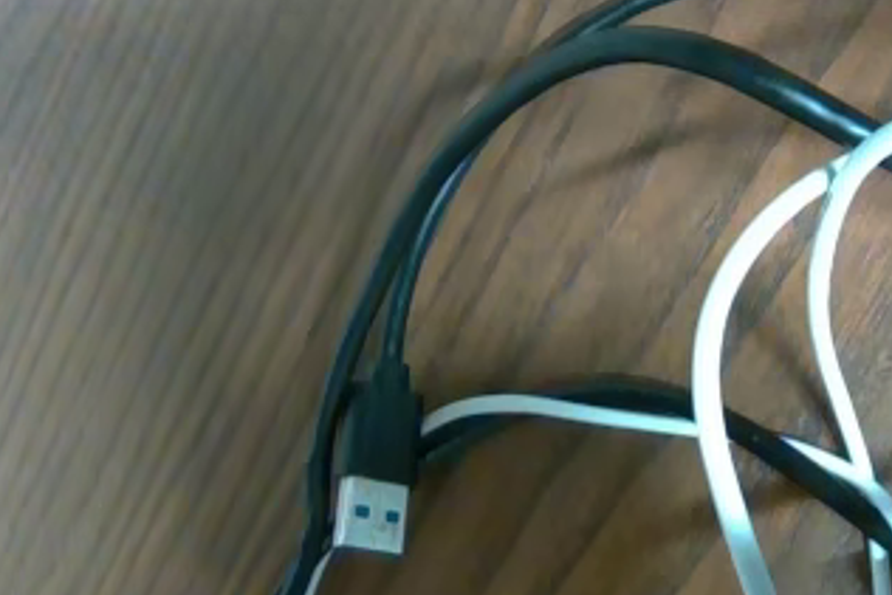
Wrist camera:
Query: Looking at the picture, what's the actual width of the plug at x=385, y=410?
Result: 0.5 in
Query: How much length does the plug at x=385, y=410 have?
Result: 1.3 in
